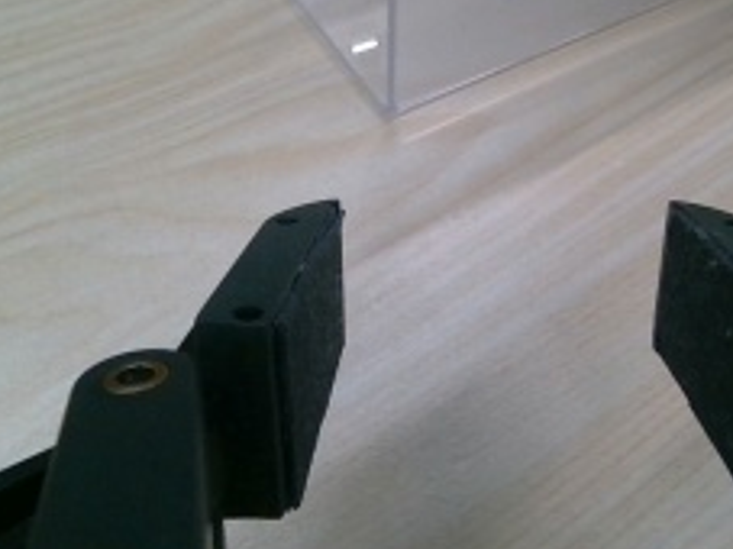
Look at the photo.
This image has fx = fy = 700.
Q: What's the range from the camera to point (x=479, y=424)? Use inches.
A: 5.1 inches
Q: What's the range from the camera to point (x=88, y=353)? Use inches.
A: 5.6 inches
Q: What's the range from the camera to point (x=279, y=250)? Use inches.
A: 3.6 inches
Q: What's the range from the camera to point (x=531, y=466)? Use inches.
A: 5.0 inches
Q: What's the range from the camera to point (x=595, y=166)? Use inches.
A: 6.4 inches
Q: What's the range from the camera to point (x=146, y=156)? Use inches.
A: 6.6 inches
